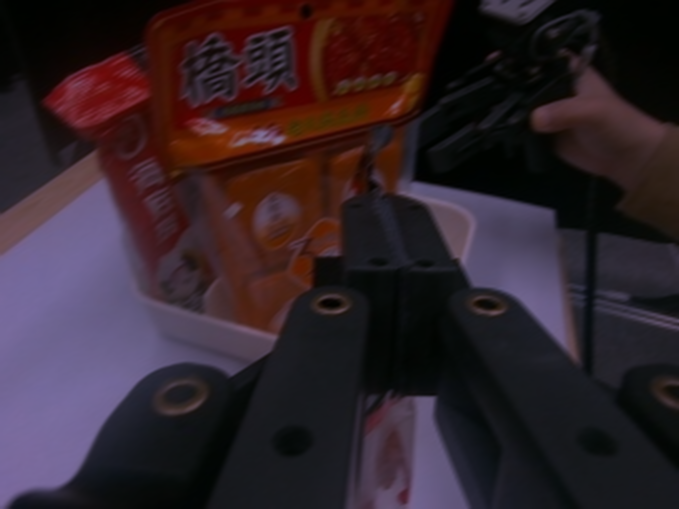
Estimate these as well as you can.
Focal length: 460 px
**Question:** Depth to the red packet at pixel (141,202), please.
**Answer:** 28.6 centimeters

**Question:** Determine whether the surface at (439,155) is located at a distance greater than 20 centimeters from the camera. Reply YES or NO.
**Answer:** YES

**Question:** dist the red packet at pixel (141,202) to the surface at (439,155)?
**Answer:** 22.3 centimeters

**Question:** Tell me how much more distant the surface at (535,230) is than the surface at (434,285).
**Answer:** 40.9 centimeters

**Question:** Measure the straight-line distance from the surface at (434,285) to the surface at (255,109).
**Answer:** 20.6 centimeters

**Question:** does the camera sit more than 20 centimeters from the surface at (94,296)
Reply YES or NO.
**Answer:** YES

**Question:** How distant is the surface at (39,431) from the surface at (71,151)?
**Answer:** 132.8 centimeters

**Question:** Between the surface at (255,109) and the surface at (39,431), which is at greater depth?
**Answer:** The surface at (39,431)

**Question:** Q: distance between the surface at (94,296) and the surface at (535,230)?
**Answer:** 43.9 centimeters

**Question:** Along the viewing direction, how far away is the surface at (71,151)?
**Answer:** 140.1 centimeters

